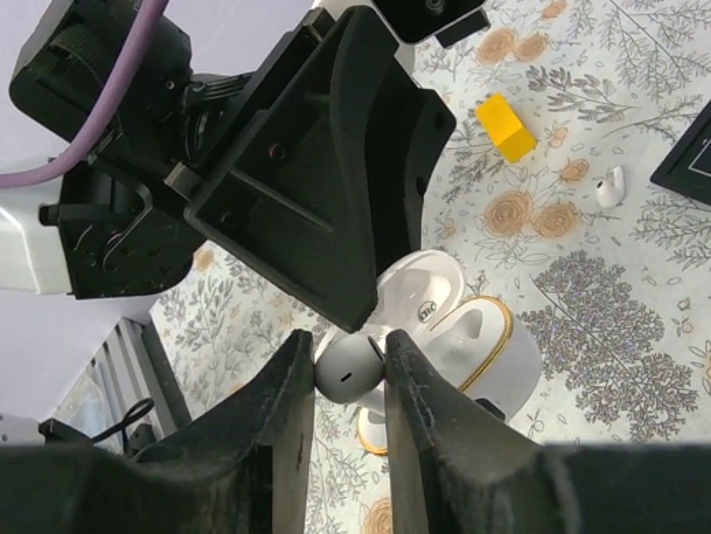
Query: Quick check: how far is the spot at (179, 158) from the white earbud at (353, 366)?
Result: Close to 180 mm.
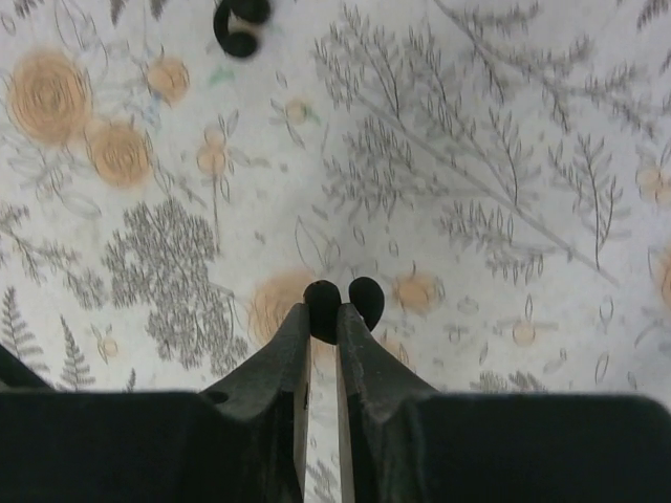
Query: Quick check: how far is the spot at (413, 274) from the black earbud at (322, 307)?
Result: Close to 58 mm.
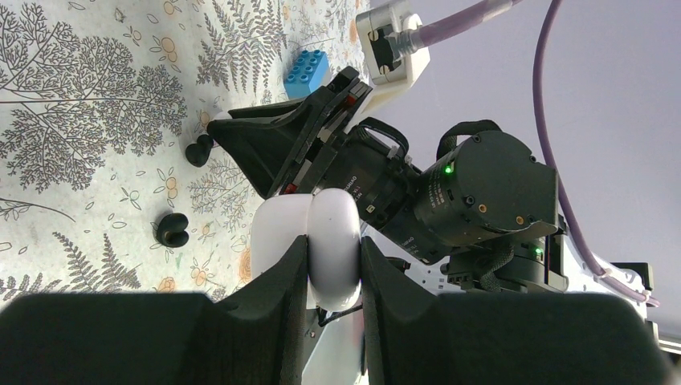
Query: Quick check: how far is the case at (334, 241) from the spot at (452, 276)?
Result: Close to 163 mm.
